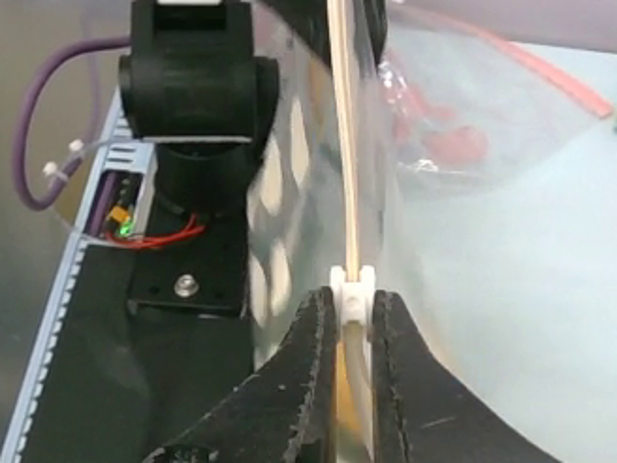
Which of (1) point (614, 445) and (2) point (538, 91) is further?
(2) point (538, 91)

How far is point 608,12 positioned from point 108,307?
1.774ft

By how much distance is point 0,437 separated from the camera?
430mm

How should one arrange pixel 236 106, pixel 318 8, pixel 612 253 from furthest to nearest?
pixel 612 253 → pixel 236 106 → pixel 318 8

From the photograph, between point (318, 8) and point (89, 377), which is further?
point (89, 377)

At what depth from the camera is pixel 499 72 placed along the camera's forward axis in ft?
2.38

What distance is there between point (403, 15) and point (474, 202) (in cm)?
22.6

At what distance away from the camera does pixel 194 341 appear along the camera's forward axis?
0.47 m

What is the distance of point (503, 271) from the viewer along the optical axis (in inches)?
21.59

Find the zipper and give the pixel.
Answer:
[343, 125]

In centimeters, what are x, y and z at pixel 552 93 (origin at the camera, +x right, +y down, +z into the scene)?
(23.4, -13.6, 70.5)

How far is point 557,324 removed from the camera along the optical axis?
1.696 feet

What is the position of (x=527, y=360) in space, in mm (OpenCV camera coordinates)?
(150, 84, 494)

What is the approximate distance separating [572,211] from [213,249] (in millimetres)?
298

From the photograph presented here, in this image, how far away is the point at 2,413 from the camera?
0.44m

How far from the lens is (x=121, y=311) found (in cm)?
48.4

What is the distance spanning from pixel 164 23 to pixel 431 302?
0.26 metres

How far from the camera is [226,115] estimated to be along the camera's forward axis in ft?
1.36
